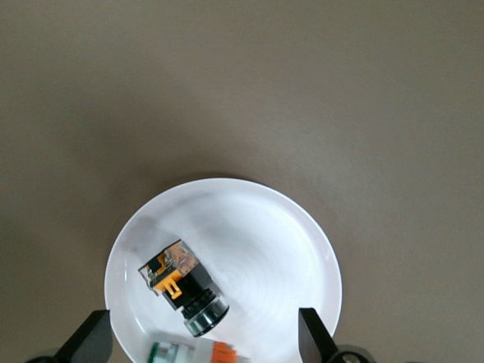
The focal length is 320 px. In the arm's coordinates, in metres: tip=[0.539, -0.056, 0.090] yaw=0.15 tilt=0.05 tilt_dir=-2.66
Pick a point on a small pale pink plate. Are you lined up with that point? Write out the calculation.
Small pale pink plate: pixel (273, 246)
Spot straight below the gripper: (216, 256)
Offset right in the image ≈ 0.046 m
Offset up in the image ≈ 0.008 m
Image right, in the arm's axes = (cos(yaw), sin(yaw)) = (cos(0.15), sin(0.15)) = (0.989, 0.149)
Image up, in the arm's axes = (-sin(yaw), cos(yaw)) = (-0.149, 0.989)
Move = offset right × image right + offset up × image up = 0.046 × (0.989, 0.149) + 0.008 × (-0.149, 0.989) = (0.044, 0.015) m
New position = tip + move = (0.539, -0.056) + (0.044, 0.015) = (0.583, -0.041) m
Distance to move = √(0.044² + 0.015²) = 0.046 m
Lined up (within 0.02 m)? 0.046 ≥ 0.02, so no
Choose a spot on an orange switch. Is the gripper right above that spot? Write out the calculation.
Orange switch: pixel (182, 287)
Spot straight below the gripper: (216, 256)
Offset right in the image ≈ -0.022 m
Offset up in the image ≈ -0.012 m
Image right, in the arm's axes = (cos(yaw), sin(yaw)) = (cos(0.15), sin(0.15)) = (0.989, 0.149)
Image up, in the arm's axes = (-sin(yaw), cos(yaw)) = (-0.149, 0.989)
Move = offset right × image right + offset up × image up = -0.022 × (0.989, 0.149) + (-0.012) × (-0.149, 0.989) = (-0.020, -0.015) m
New position = tip + move = (0.539, -0.056) + (-0.020, -0.015) = (0.519, -0.071) m
Distance to move = √((-0.020)² + (-0.015)²) = 0.025 m
Lined up (within 0.02 m)? 0.025 ≥ 0.02, so no
